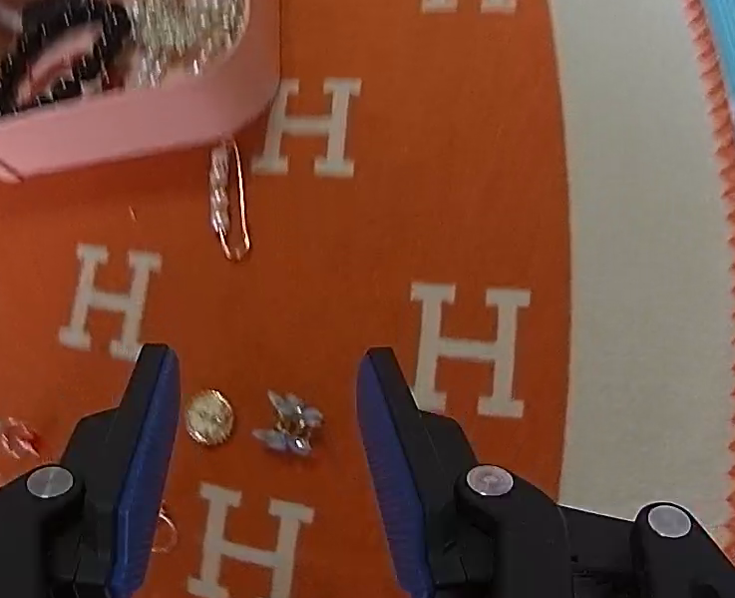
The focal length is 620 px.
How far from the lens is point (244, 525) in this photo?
23.6cm

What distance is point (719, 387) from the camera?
220 mm

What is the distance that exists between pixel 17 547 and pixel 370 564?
182 mm

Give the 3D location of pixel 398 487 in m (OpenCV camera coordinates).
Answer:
(0.005, 0.030, 0.093)

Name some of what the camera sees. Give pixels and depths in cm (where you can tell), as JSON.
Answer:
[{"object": "orange cloth", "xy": [339, 230], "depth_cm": 26.2}, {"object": "pink jewelry box", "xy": [80, 129], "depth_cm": 25.9}, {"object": "gold chain", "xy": [228, 205]}, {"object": "small ring", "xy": [20, 434]}, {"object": "gold brooch", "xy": [209, 415], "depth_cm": 24.8}]

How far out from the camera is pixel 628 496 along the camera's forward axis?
0.217 metres

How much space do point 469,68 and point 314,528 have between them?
0.699 feet

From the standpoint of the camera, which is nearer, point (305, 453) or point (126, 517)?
point (126, 517)

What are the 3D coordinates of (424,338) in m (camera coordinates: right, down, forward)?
(0.023, 0.016, 0.245)

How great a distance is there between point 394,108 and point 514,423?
148mm

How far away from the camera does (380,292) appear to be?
0.829 ft

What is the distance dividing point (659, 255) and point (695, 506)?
0.104 m

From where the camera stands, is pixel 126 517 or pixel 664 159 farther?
pixel 664 159

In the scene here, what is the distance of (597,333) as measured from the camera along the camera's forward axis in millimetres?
234

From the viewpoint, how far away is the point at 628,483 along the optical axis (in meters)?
0.218

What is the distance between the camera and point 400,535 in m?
0.088

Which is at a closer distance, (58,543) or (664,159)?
(58,543)

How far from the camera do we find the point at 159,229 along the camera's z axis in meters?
0.277
